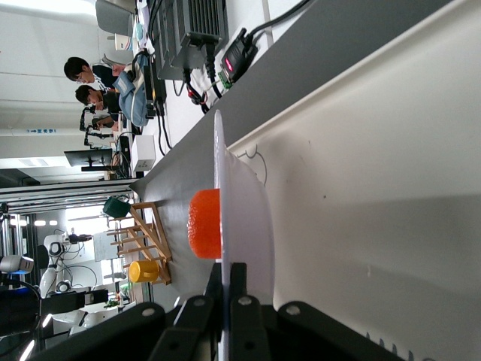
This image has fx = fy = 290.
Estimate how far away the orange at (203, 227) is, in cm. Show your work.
Actual span ≈ 4.9 cm
Edges: (203, 190), (204, 258)
Apparent span = sqrt((204 - 203)^2 + (258 - 190)^2) = 68 px
Depth = focal length * actual span / apparent span = 290 * 4.9 / 68 = 20.9 cm
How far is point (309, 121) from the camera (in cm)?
25.0
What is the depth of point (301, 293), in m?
0.276
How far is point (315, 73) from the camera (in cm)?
24.3
